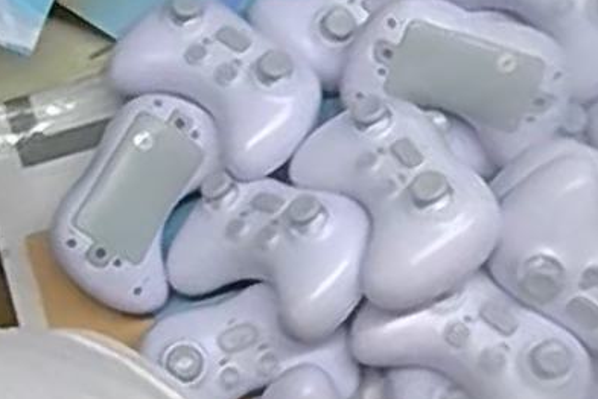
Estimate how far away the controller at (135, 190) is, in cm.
55.8
